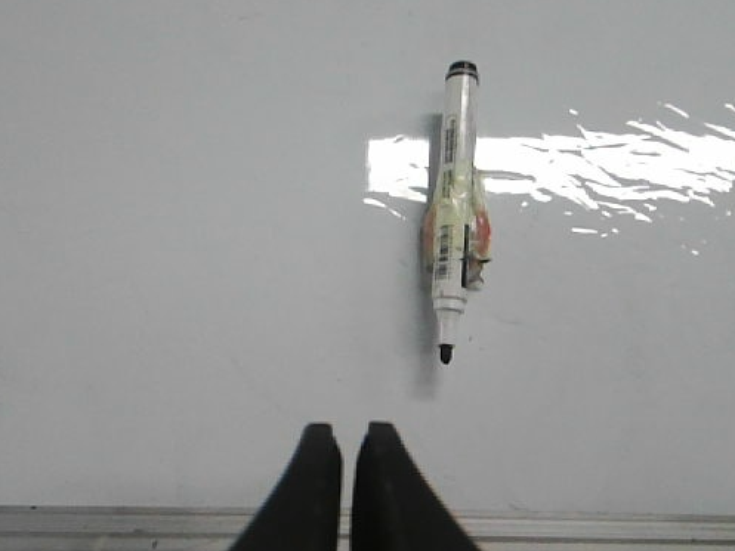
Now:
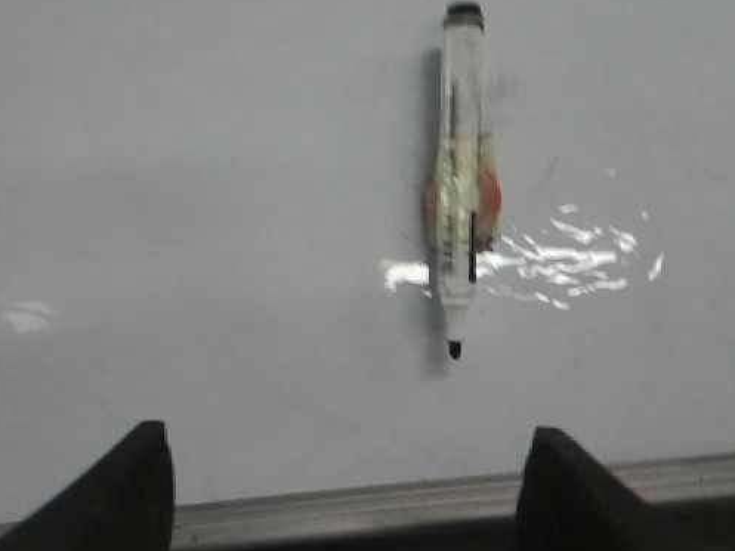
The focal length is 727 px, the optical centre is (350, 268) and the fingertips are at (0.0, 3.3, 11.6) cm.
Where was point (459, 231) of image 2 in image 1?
[454, 239]
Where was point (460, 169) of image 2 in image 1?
[456, 185]
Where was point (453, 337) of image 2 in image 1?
[444, 340]
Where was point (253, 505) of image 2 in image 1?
[223, 515]
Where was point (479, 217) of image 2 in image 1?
[472, 234]
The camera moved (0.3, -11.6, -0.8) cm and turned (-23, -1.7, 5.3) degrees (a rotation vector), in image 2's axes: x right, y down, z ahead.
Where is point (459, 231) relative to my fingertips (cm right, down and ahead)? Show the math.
In image 1: (454, 239)
Lens distortion: small
Without the rotation = (454, 239) rotated by (23, 1.7, -5.3) degrees = (471, -88)
Shift in y = -88 − 231 = -319 px
Pixels from centre = -88 − 268 = -356 px
Depth = (focal length × move down − pixels from centre × move ahead) / shift = (727 × (-11.6) − (-356) × (-0.8)) / (-319) = (-8433.2 − 284.8) / (-319) = -8718 / (-319) = 27.3 cm
Right of the camera = (x − centre x) × depth / focal length = (459 − 350) × 27.3 / 727 = 4.1 cm
Down from the camera = (y − centre y) × depth / focal length = (231 − 268) × 27.3 / 727 = -1.4 cm
Offset = (right, down, depth) − fingertips = (4.1, -1.4, 27.3) − (0.0, 3.3, 11.6) = (4.1, -4.7, 15.7) cm
Between the fingers? no
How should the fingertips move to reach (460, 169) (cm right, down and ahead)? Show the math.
In image 1: (456, 185)
Lens distortion: small
Without the rotation = (456, 185) rotated by (23, 1.7, -5.3) degrees = (471, -157)
Shift in y = -157 − 169 = -326 px
Pixels from centre = -157 − 268 = -425 px
Depth = (focal length × move down − pixels from centre × move ahead) / shift = (727 × (-11.6) − (-425) × (-0.8)) / (-326) = (-8433.2 − 340) / (-326) = -8773.2 / (-326) = 26.9 cm
Right of the camera = (x − centre x) × depth / focal length = (460 − 350) × 26.9 / 727 = 4.1 cm
Down from the camera = (y − centre y) × depth / focal length = (169 − 268) × 26.9 / 727 = -3.7 cm
Offset = (right, down, depth) − fingertips = (4.1, -3.7, 26.9) − (0.0, 3.3, 11.6) = (4.1, -7.0, 15.3) cm
Between the fingers? no
